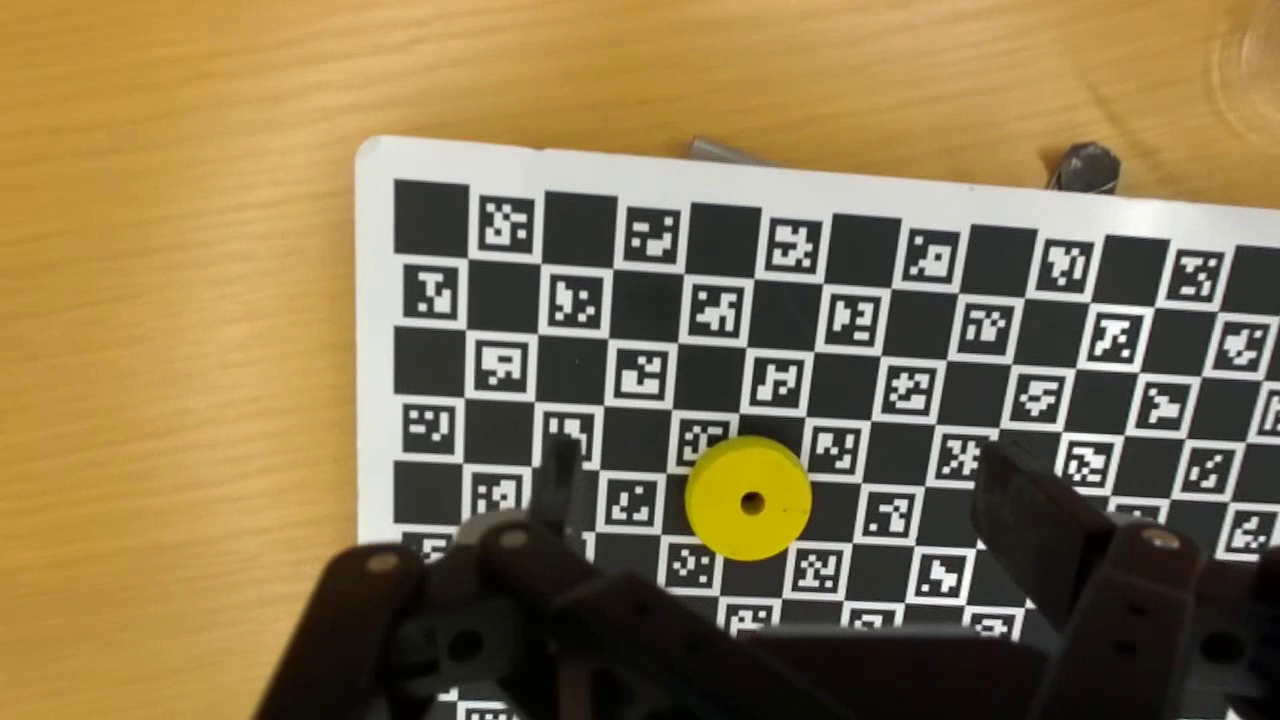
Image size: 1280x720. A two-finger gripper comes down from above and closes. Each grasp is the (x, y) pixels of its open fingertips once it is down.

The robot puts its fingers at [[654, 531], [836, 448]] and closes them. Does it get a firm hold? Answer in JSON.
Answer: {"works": true}

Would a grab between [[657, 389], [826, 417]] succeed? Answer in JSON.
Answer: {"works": false, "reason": "misses"}

